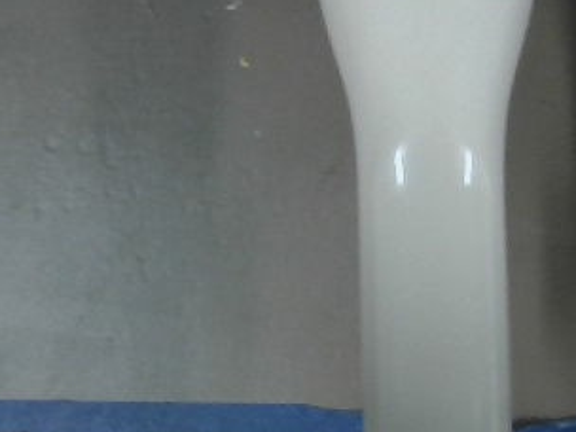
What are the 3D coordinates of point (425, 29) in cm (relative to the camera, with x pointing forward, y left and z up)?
(12.6, -2.0, 2.7)

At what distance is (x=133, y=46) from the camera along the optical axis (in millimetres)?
212

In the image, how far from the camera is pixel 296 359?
0.734 ft

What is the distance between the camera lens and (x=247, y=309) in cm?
22.3

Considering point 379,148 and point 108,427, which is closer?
point 379,148

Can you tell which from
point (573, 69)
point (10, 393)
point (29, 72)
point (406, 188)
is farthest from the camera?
point (10, 393)

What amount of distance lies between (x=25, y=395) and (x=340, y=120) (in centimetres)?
11.1

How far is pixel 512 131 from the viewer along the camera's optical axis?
202 millimetres

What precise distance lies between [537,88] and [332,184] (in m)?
0.053

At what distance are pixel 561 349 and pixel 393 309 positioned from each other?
0.099 meters

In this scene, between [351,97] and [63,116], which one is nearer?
[351,97]

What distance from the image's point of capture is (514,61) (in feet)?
0.435

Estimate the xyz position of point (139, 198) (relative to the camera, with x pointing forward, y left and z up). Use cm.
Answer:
(22.0, 3.6, 0.4)

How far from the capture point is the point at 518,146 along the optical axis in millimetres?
202

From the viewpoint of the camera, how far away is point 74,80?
0.707ft

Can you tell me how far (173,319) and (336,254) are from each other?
4.5 cm

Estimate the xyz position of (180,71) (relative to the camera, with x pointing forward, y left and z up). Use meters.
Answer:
(0.211, 0.025, 0.034)

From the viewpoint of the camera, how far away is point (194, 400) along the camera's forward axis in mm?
231

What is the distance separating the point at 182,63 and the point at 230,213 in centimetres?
3.7

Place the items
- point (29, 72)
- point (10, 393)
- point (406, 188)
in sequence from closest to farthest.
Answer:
point (406, 188) < point (29, 72) < point (10, 393)

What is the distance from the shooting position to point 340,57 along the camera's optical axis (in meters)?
0.134

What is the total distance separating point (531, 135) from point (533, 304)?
0.042 meters

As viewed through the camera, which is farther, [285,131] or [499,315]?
[285,131]
